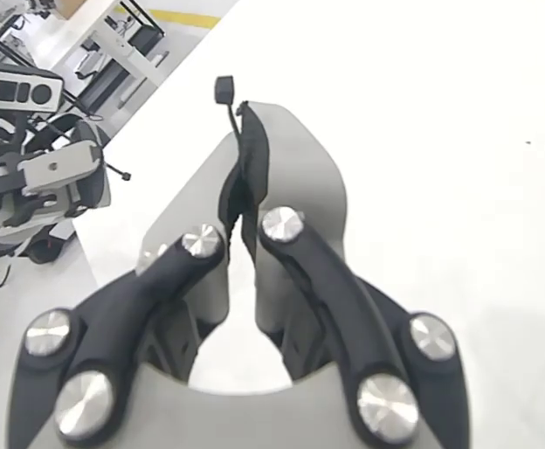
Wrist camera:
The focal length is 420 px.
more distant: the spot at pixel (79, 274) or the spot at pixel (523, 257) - the spot at pixel (79, 274)
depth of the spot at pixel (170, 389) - 6.7 cm
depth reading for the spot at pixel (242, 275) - 38.7 cm
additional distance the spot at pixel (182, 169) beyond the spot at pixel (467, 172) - 19.9 cm
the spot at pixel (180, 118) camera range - 57.2 cm
